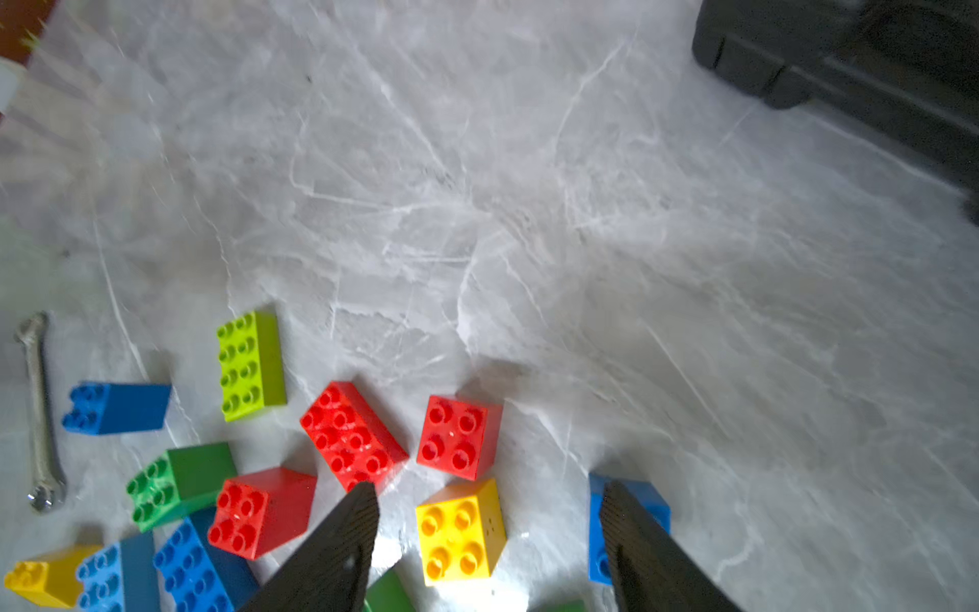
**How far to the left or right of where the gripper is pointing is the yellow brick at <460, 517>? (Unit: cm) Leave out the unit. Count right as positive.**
-1.3

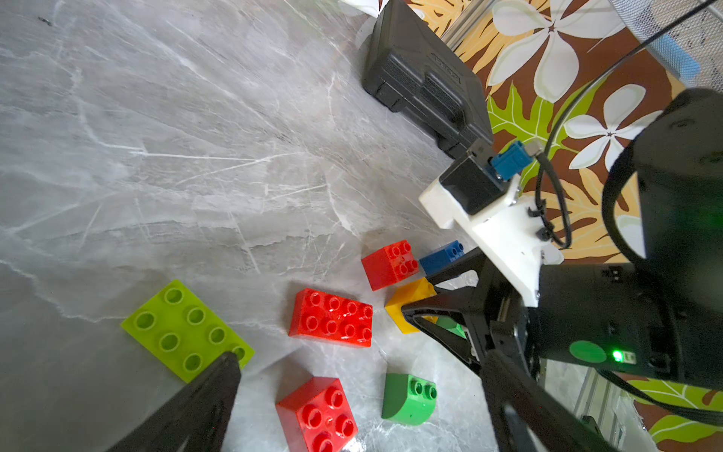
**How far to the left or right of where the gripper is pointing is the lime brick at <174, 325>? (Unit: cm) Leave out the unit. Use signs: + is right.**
-10.3

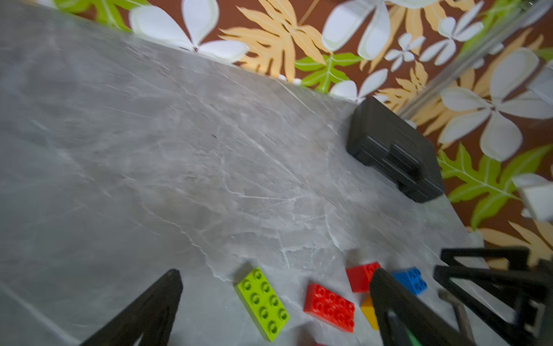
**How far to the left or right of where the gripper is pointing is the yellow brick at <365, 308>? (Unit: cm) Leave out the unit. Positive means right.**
+13.3

